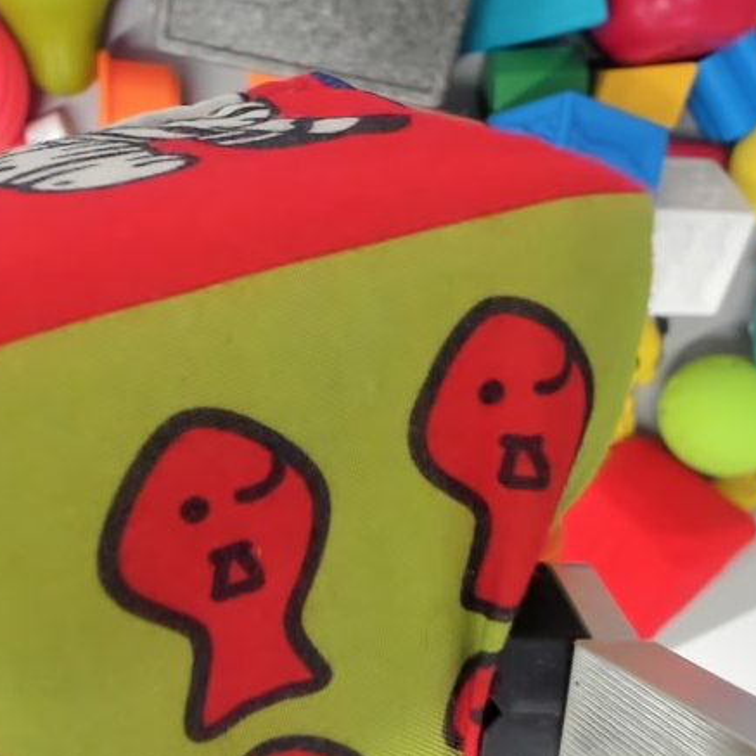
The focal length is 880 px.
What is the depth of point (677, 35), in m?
0.37
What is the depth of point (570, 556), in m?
0.45
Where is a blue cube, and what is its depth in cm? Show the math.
Pixel: (573, 121)
Edges: (524, 105), (662, 159)
Apparent size = sqrt((662 - 524)^2 + (159 - 105)^2) = 148 px
Physical size ≈ 6.1 cm
Depth = focal length * physical size / apparent size = 880 * 6.1 / 148 = 36.3 cm
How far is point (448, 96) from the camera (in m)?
0.43
